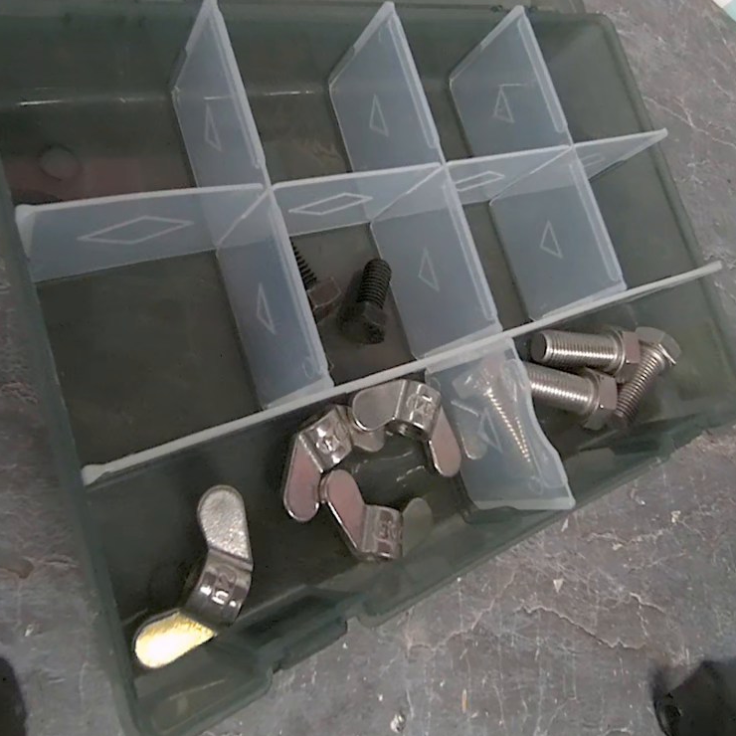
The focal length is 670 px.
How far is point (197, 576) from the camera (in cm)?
20.9
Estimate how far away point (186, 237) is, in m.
0.230
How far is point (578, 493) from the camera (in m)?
0.250
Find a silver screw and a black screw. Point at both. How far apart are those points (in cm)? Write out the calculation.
Silver screw: at (584, 394), depth ≈ 30.2 cm
Black screw: at (365, 319), depth ≈ 26.0 cm
Difference across the image ≈ 10.5 cm
Depth difference = 30.2 − 26.0 = 4.2 cm
Total distance = √(difference across the image² + depth difference²) = √(10.5² + 4.2²) = 11.3 cm
